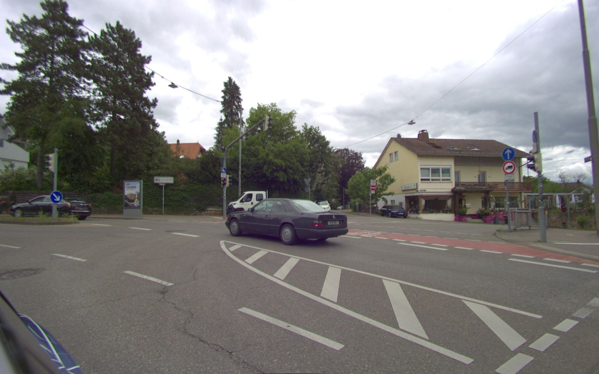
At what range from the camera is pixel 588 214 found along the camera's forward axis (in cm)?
3768

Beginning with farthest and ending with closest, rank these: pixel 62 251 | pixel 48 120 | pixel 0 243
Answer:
pixel 48 120 → pixel 0 243 → pixel 62 251

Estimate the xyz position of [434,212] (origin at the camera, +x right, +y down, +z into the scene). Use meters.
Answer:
(15.77, 2.89, 35.26)

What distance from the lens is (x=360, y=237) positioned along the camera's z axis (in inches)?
337

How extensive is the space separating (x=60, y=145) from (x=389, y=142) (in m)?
35.1

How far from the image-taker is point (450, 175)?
117ft

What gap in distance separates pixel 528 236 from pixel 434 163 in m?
24.7

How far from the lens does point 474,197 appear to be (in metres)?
37.5

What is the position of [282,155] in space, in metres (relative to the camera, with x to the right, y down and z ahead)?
(-1.18, -2.76, 28.75)

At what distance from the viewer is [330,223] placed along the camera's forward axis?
795cm

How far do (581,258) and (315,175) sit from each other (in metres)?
29.7

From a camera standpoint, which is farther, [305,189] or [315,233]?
[305,189]

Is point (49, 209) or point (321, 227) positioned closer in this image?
point (321, 227)

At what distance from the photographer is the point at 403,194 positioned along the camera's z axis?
38.2 m

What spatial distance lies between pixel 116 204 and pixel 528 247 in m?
27.2

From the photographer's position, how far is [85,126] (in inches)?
951

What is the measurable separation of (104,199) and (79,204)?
8402mm

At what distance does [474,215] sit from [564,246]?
31.0 m

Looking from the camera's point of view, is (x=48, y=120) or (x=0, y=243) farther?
(x=48, y=120)

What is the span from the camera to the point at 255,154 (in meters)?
32.0

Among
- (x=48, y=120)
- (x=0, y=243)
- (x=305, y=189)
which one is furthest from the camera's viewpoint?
(x=305, y=189)

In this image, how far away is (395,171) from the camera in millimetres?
40019

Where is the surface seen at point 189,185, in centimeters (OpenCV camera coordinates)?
(-927, -5, 2732)
